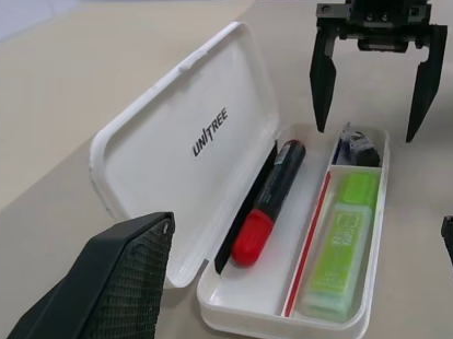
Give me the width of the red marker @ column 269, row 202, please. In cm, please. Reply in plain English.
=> In reality, the red marker @ column 269, row 202 is 1.7 cm wide.
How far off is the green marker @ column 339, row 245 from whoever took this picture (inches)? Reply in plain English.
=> In this image, the depth of the green marker @ column 339, row 245 is roughly 9.9 in.
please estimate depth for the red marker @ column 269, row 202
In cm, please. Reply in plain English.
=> The camera is separated from the red marker @ column 269, row 202 by 28.0 cm.
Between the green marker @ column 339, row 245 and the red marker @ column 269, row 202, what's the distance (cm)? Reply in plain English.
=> The Euclidean distance from the green marker @ column 339, row 245 to the red marker @ column 269, row 202 measures 5.5 cm.
